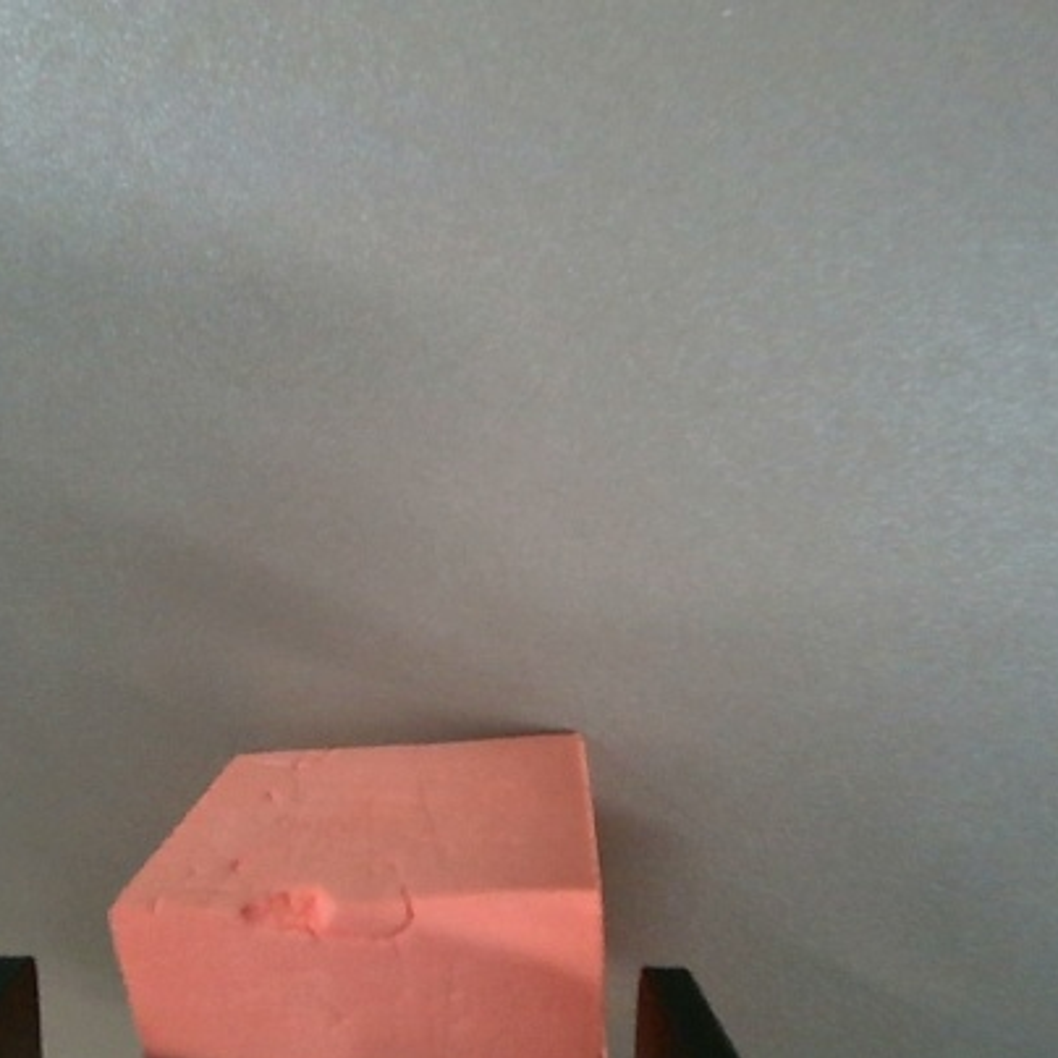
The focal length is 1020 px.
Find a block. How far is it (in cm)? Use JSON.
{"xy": [362, 936], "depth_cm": 12.2}
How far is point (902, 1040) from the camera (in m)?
0.174
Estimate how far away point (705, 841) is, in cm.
17.1
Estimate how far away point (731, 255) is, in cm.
15.0
